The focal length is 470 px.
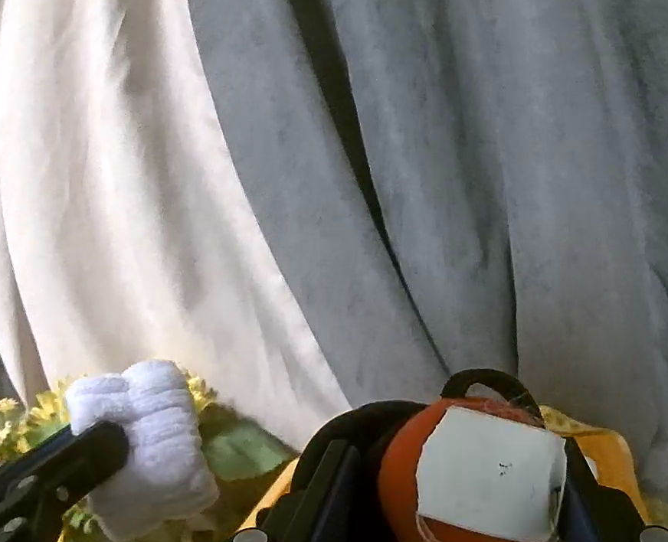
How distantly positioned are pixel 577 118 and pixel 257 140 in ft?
0.867

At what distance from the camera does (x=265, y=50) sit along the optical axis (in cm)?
36.1

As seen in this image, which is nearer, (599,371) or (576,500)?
(576,500)

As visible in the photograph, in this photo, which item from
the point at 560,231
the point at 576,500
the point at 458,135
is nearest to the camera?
the point at 576,500

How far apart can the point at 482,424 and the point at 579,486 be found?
0.081 ft

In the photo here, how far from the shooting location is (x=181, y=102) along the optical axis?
0.481 m

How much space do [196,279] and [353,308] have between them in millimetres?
179

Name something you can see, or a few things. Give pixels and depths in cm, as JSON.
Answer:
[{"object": "plush puffin toy", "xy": [482, 525], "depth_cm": 8.1}, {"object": "towel", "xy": [153, 448], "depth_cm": 16.5}]

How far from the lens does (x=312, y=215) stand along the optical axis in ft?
1.242

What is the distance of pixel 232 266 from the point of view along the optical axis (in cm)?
49.5

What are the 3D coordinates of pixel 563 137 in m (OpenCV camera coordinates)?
(0.151, -0.096, 0.287)

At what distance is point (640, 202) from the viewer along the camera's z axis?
31.7 cm

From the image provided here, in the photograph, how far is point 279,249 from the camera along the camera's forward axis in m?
0.425

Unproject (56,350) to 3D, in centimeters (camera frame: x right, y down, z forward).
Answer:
(-34.3, 8.2, 49.5)

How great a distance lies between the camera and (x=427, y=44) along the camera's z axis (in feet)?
1.096

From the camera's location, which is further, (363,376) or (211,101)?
(211,101)

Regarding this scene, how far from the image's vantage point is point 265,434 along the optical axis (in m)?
0.467

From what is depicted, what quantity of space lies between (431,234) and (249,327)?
0.737 feet
